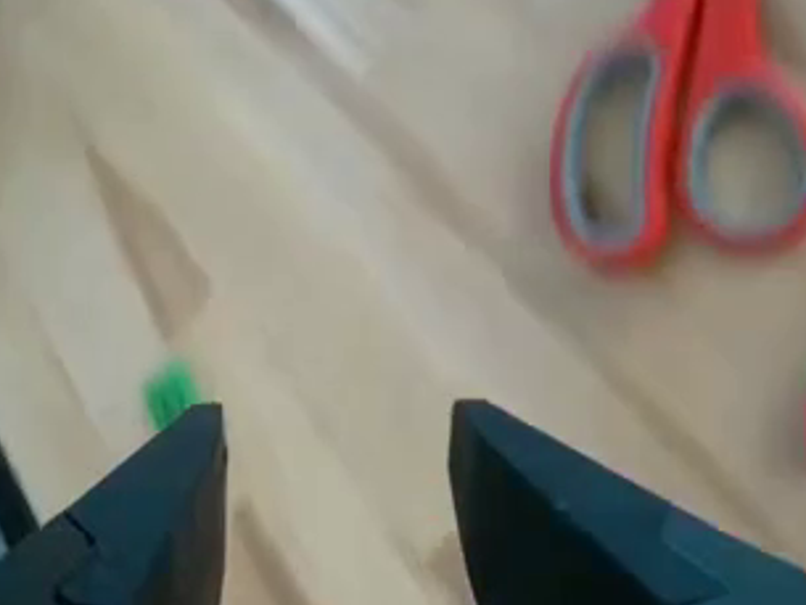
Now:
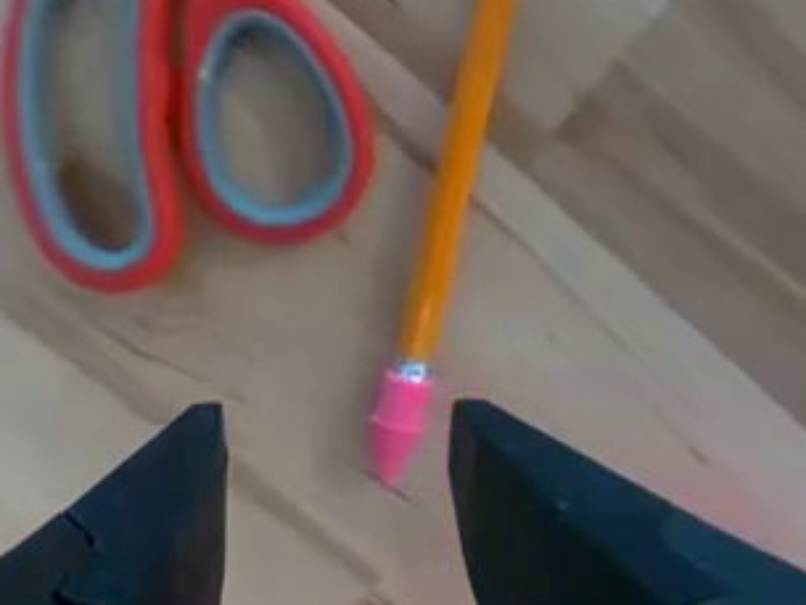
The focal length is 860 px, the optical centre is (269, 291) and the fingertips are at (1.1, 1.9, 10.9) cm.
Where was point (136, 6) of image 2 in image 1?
[655, 85]
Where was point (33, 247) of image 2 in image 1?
[555, 236]
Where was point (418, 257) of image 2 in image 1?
out of view
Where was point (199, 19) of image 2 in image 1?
[700, 93]
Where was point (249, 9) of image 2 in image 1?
[739, 85]
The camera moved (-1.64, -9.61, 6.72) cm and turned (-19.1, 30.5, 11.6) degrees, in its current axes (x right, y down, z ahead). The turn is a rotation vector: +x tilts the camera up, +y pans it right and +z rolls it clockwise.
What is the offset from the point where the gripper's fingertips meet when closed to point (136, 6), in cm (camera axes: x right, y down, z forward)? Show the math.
In image 1: (655, 85)
Lens distortion: small
With the camera's turn undone = (655, 85) rotated by (19.1, -30.5, -11.6) degrees = (109, -266)
Parallax in y = -266 - 6 = -272 px
Pixels from centre = -266 - 291 = -557 px
Depth = (focal length × move down - pixels from centre × move ahead) / parallax = (860 × (-9.61) - (-557) × 6.72) / (-272) = (-8264.6 - (-3743.04)) / (-272) = -4521.56 / (-272) = 16.6 cm
Right of the camera = (x - centre x) × depth / focal length = (136 - 269) × 16.6 / 860 = -2.6 cm
Down from the camera = (y - centre y) × depth / focal length = (6 - 291) × 16.6 / 860 = -5.5 cm
Offset = (right, down, depth) - fingertips = (-2.6, -5.5, 16.6) - (1.1, 1.9, 10.9) = (-3.7, -7.4, 5.7) cm
Between the fingers? no
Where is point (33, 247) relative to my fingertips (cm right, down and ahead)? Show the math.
In image 1: (555, 236)
Lens distortion: small
With the camera's turn undone = (555, 236) rotated by (19.1, -30.5, -11.6) degrees = (38, -82)
Parallax in y = -82 - 247 = -329 px
Pixels from centre = -82 - 291 = -373 px
Depth = (focal length × move down - pixels from centre × move ahead) / parallax = (860 × (-9.61) - (-373) × 6.72) / (-329) = (-8264.6 - (-2506.56)) / (-329) = -5758.04 / (-329) = 17.5 cm
Right of the camera = (x - centre x) × depth / focal length = (33 - 269) × 17.5 / 860 = -4.8 cm
Down from the camera = (y - centre y) × depth / focal length = (247 - 291) × 17.5 / 860 = -0.9 cm
Offset = (right, down, depth) - fingertips = (-4.8, -0.9, 17.5) - (1.1, 1.9, 10.9) = (-5.9, -2.8, 6.6) cm
Between the fingers? no
